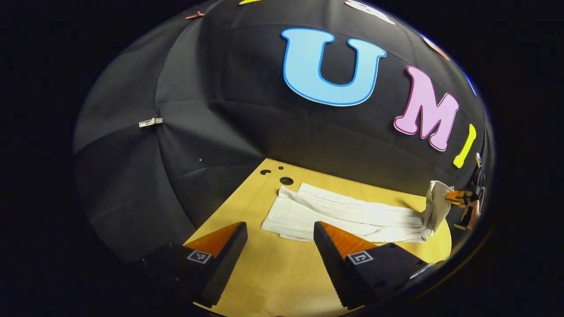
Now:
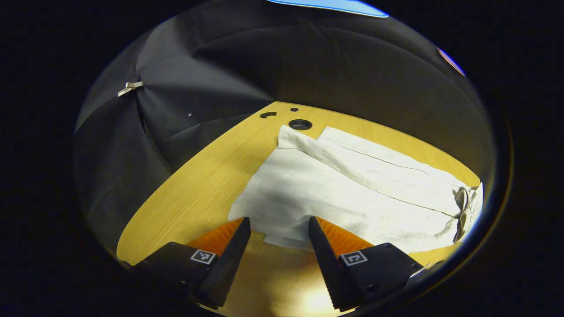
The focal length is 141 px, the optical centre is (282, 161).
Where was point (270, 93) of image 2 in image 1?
[263, 151]
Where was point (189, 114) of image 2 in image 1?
[200, 159]
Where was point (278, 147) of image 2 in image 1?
[278, 196]
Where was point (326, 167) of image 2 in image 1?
[303, 206]
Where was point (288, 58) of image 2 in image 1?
[283, 135]
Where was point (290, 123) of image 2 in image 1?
[280, 179]
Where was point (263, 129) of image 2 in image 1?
[265, 183]
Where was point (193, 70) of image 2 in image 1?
[209, 123]
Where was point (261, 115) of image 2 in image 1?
[260, 172]
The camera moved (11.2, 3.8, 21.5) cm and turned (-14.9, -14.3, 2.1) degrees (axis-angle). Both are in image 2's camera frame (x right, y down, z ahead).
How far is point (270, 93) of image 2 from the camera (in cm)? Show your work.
Same point in image 1: (263, 151)
Lens distortion: too large to triangulate
Estimated depth ≈ 40.6 cm
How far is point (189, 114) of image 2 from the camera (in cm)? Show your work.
Same point in image 1: (200, 159)
Lens distortion: too large to triangulate
Estimated depth ≈ 40.8 cm
